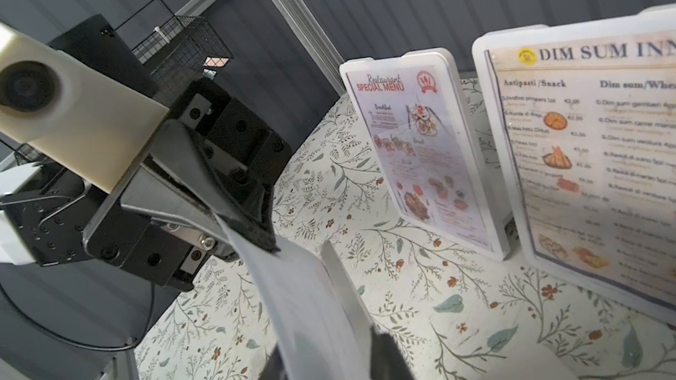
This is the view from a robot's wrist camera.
Q: how far left-right is the DIM SUM INN menu at x=625, y=121 relative to the hand
Report lengths in millimetres. Answer in a sentence.
A: The lateral offset of the DIM SUM INN menu at x=625, y=121 from the gripper fingertips is 178 mm right.
Q: remaining TCP advance to the DIM SUM INN menu at x=625, y=121 in millimetres? Answer in a sentence.
A: Counting only the direction the gripper points, the DIM SUM INN menu at x=625, y=121 is ahead of the jaw tips by 155 mm.
